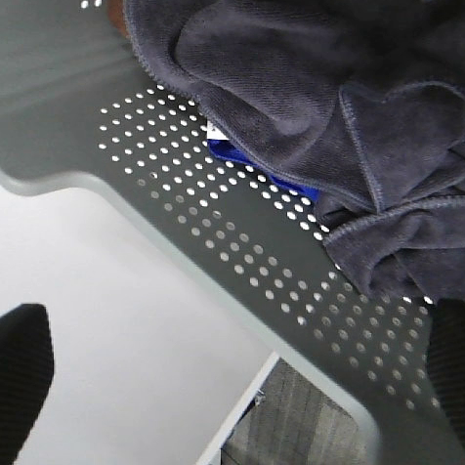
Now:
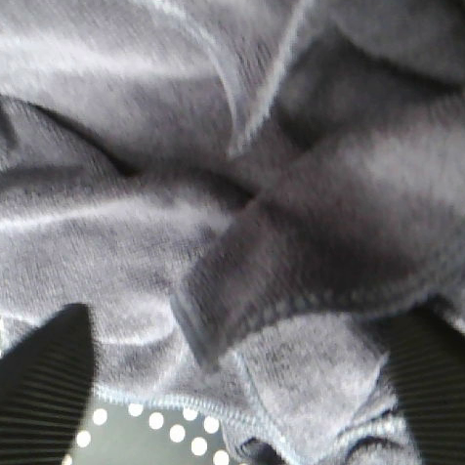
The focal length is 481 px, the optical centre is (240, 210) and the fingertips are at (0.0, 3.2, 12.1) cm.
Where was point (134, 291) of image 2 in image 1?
[297, 94]
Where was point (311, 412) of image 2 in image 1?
[401, 171]
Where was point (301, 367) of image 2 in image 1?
[400, 146]
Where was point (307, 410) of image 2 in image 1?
[399, 169]
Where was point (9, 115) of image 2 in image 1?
out of view
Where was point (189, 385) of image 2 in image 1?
[302, 169]
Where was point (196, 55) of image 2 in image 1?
out of view
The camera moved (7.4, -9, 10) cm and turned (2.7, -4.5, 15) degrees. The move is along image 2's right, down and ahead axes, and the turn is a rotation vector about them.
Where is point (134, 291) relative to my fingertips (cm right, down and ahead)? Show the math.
Same point in image 1: (297, 94)
Lens distortion: small
Without the rotation = (297, 94) rotated by (-2.7, 4.5, -15) degrees = (305, 101)
Shift in y = 101 − 291 = -190 px
Pixels from centre = 101 − 210 = -109 px
Depth = (focal length × move down − pixels from centre × move ahead) ÷ shift = (481 × (-9) − (-109) × 10) ÷ (-190) = (-4329 − (-1090)) ÷ (-190) = -3239 ÷ (-190) = 17.0 cm
Right of the camera = (x − centre x) × depth ÷ focal length = (134 − 240) × 17.0 ÷ 481 = -3.7 cm
Down from the camera = (y − centre y) × depth ÷ focal length = (291 − 210) × 17.0 ÷ 481 = 2.9 cm
Offset = (right, down, depth) − fingertips = (-3.7, 2.9, 17.0) − (0.0, 3.2, 12.1) = (-3.7, -0.3, 4.9) cm
Would closing now pinch that exact spot? no
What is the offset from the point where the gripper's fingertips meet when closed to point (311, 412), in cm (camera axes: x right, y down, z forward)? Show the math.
Same point in image 1: (401, 171)
Lens distortion: small
Without the rotation = (401, 171) rotated by (-2.7, 4.5, -15) degrees = (430, 146)
Shift in y = 146 − 412 = -266 px
Pixels from centre = 146 − 210 = -64 px
Depth = (focal length × move down − pixels from centre × move ahead) ÷ shift = (481 × (-9) − (-64) × 10) ÷ (-266) = (-4329 − (-640)) ÷ (-266) = -3689 ÷ (-266) = 13.9 cm
Right of the camera = (x − centre x) × depth ÷ focal length = (311 − 240) × 13.9 ÷ 481 = 2.1 cm
Down from the camera = (y − centre y) × depth ÷ focal length = (412 − 210) × 13.9 ÷ 481 = 5.8 cm
Offset = (right, down, depth) − fingertips = (2.1, 5.8, 13.9) − (0.0, 3.2, 12.1) = (2.1, 2.6, 1.8) cm
Would closing now pinch that exact spot? no
